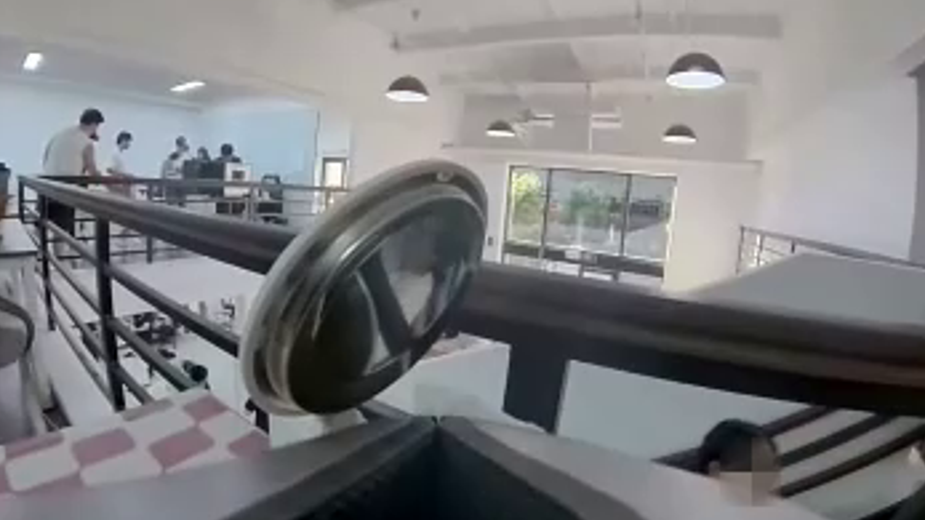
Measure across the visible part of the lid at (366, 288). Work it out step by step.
Physical size ≈ 12.3 cm
Endpoints: (253, 402), (475, 180)
Size in pixels = √((475 − 253)² + (402 − 180)²) = 314 px
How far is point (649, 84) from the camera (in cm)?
534.0
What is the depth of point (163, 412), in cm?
50.4
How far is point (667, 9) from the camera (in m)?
4.045
